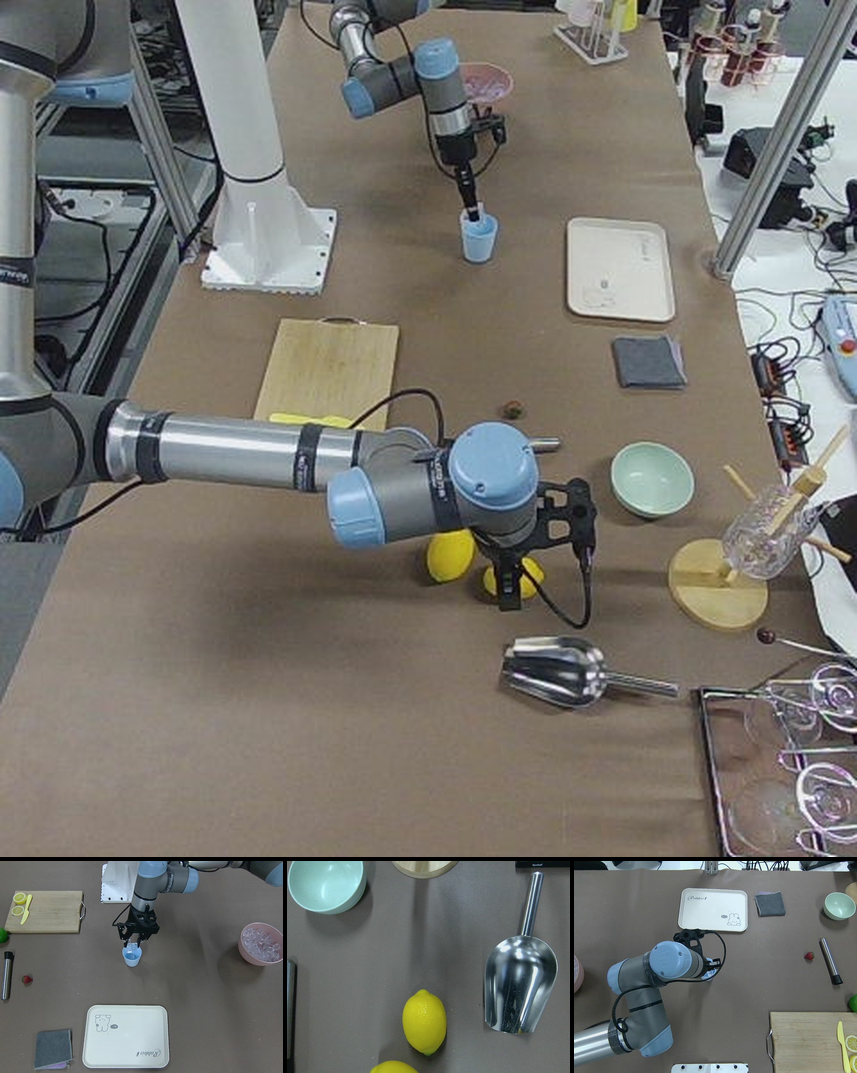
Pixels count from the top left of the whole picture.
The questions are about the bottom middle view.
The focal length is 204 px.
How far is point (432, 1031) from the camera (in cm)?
27.6
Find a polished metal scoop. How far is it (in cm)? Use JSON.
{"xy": [519, 985], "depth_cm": 30.3}
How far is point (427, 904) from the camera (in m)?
0.367
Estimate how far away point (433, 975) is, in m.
0.348
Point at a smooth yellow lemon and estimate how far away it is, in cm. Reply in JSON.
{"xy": [424, 1022], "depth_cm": 27.5}
